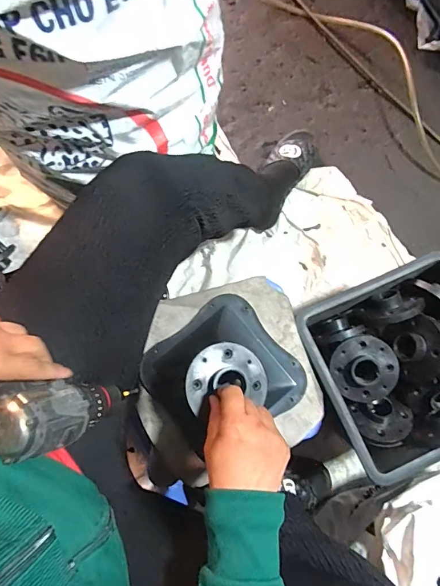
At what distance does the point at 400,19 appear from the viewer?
0.971 meters

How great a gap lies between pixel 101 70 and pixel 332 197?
562mm

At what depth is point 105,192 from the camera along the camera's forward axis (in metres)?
0.434

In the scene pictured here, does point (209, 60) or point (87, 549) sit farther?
point (209, 60)

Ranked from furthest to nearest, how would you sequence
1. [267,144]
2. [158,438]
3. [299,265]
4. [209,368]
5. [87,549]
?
[267,144] > [299,265] > [158,438] > [209,368] > [87,549]

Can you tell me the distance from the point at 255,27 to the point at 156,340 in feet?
2.867

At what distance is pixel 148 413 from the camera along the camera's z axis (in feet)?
1.749

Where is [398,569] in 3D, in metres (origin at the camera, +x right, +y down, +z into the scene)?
(0.219, 0.339, 0.476)

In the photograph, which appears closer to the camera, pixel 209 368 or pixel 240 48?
pixel 209 368

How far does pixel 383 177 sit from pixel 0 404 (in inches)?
34.33

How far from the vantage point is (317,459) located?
28.71 inches

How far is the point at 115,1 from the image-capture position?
14.98 inches

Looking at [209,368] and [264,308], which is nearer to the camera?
[209,368]

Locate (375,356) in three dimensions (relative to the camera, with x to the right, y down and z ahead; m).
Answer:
(0.225, 0.093, 0.561)

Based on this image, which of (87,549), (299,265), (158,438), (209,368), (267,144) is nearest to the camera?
(87,549)

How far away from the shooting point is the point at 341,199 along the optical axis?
2.786ft

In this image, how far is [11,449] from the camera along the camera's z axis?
1.050 feet

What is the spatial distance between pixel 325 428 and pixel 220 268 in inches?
14.82

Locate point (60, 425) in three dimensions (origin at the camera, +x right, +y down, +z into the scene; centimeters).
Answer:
(-14.1, 11.7, 34.2)

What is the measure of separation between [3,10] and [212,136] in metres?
0.408

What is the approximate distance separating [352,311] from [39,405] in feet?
1.571

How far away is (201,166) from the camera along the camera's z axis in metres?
0.539

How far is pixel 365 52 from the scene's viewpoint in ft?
3.128
